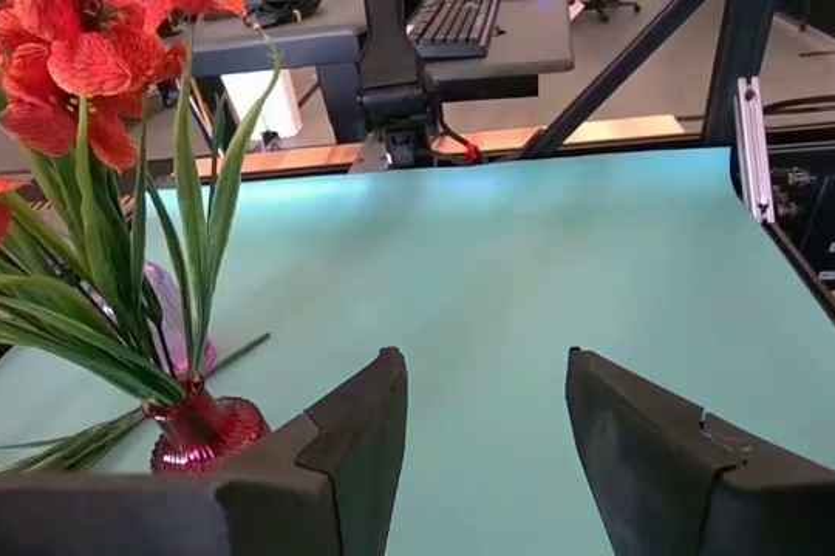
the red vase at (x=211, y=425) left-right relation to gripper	Left.
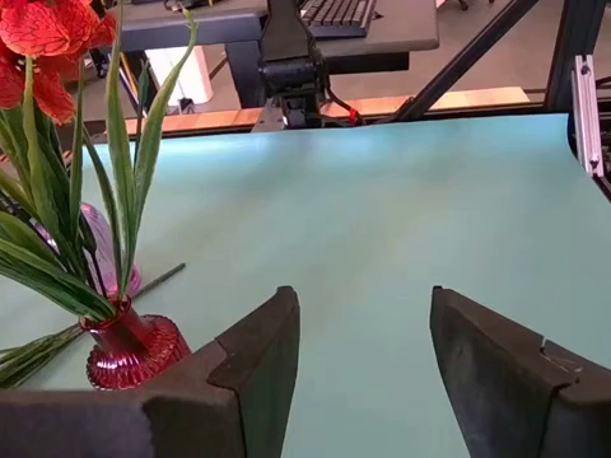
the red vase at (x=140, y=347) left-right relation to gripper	Left.
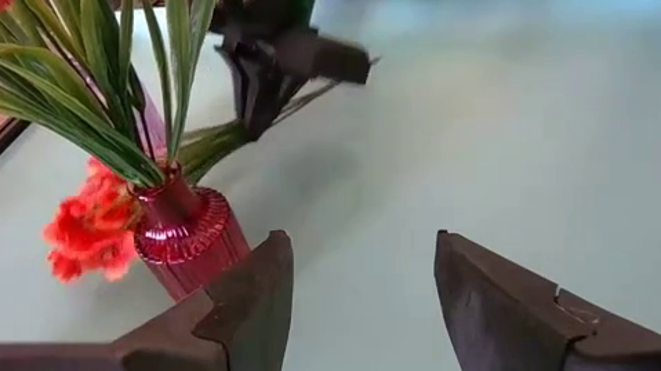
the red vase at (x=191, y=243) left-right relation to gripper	Left.
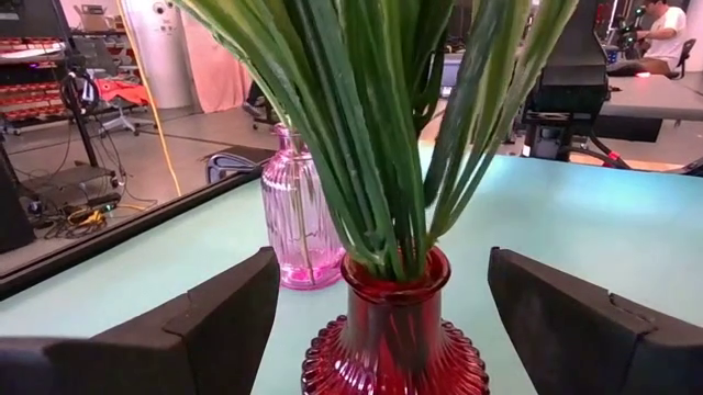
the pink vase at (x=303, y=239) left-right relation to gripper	Left.
